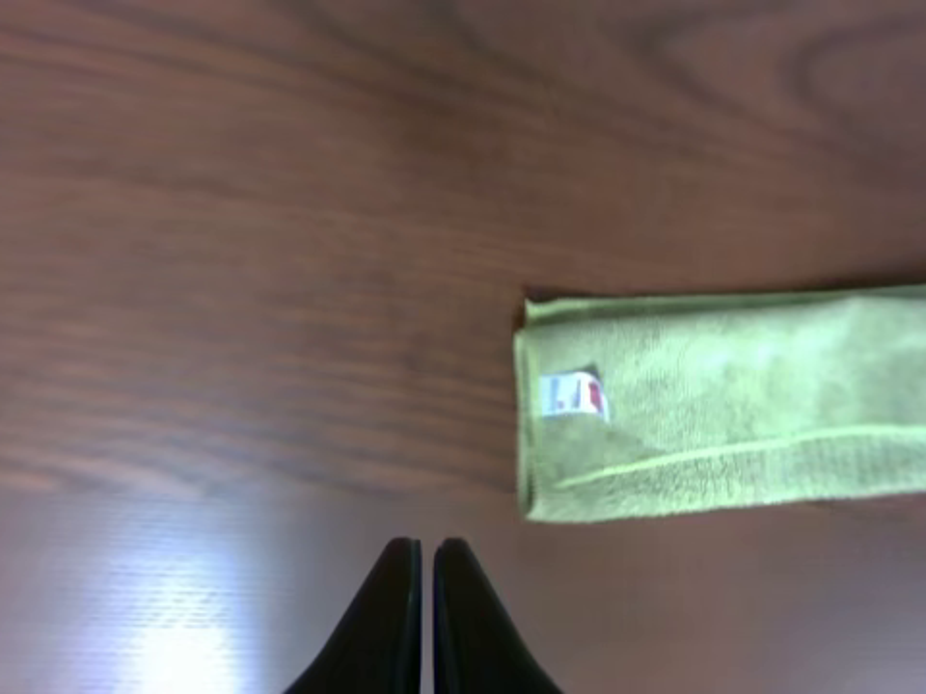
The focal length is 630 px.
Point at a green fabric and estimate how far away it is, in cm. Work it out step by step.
Location: (824, 394)
Opposite edges: (772, 295), (782, 501)
Size in the image = sqrt((782 - 772)^2 + (501 - 295)^2) = 206 px
Physical size ≈ 11.8 cm
Distance from the camera = focal length * physical size / size in the image = 630 * 11.8 / 206 = 36.1 cm
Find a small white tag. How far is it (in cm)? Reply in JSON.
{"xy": [570, 392], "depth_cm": 32.8}
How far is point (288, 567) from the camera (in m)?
0.310
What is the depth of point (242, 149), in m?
0.294
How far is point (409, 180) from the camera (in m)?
0.309
